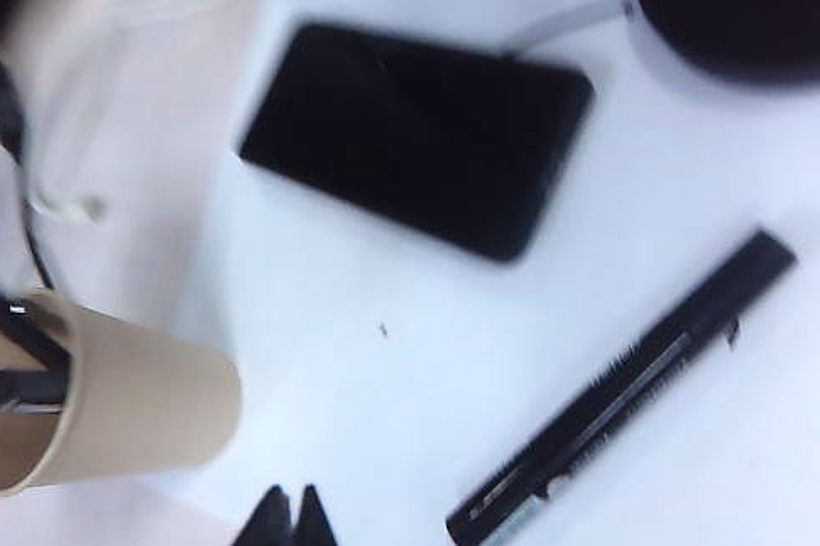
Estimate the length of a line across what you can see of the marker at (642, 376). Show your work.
True span ≈ 13.8 cm
Opposite edges: (456, 545), (786, 247)
Apparent span = sqrt((786 - 456)^2 + (545 - 247)^2) = 445 px
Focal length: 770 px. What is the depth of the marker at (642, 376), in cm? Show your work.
Depth = focal length * true span / apparent span = 770 * 13.8 / 445 = 23.9 cm
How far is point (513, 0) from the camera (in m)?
0.327
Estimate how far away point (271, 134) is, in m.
0.376
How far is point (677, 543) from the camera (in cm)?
22.7
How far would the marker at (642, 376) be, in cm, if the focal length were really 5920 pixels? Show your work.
Depth = focal length * true span / apparent span = 5920 * 13.8 / 445 = 183.6 cm
